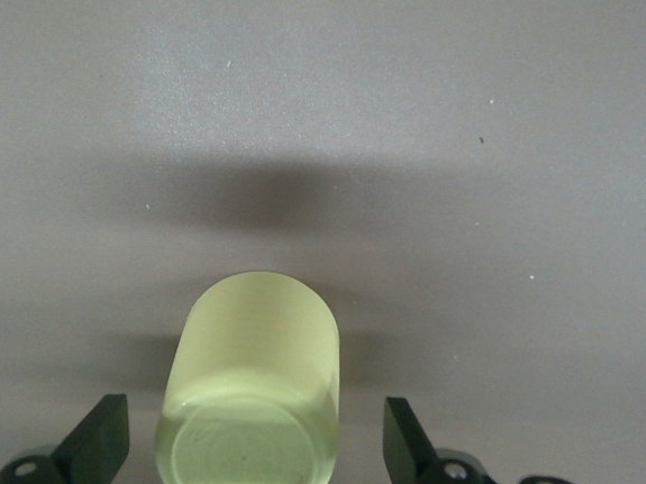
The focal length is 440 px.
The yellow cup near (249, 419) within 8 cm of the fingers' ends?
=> yes
